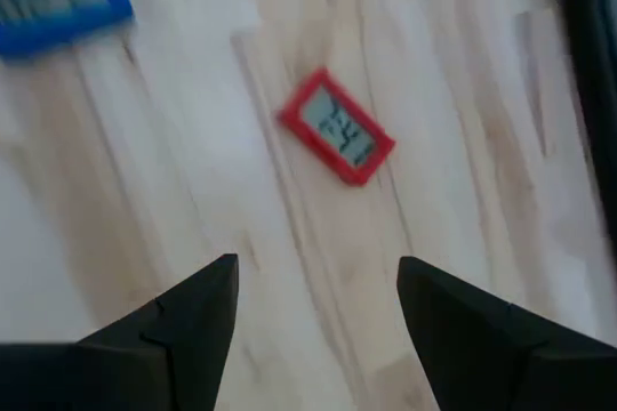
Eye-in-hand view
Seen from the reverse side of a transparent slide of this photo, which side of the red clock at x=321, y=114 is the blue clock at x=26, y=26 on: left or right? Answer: right
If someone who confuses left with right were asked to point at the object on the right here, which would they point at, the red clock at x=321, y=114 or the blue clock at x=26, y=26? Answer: the blue clock
